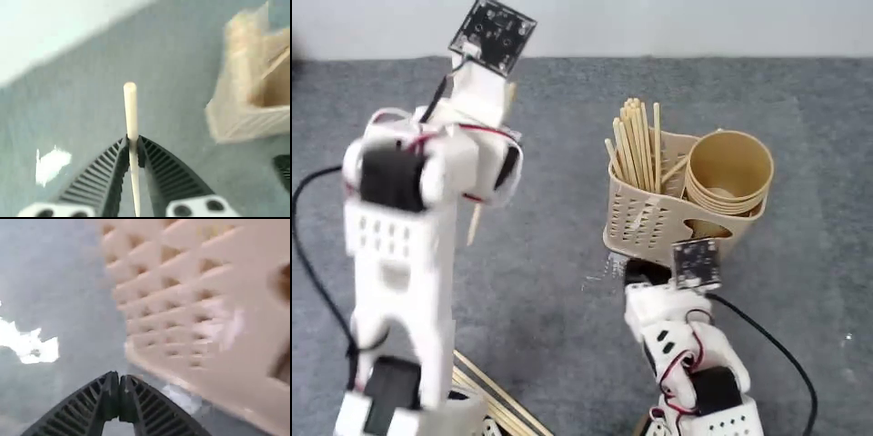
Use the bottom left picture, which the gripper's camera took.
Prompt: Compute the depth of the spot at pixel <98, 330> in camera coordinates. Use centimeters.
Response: Looks like 23.5 cm.

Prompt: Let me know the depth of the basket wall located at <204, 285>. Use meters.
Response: It's about 0.115 m away.

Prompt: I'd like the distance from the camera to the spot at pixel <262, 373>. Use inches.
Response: The camera is 5.5 in from the spot at pixel <262, 373>.

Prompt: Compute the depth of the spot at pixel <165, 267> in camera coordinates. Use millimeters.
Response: 120 mm.

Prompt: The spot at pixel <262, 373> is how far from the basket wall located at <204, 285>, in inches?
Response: Close to 2.1 in.

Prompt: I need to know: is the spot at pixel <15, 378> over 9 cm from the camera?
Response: Yes

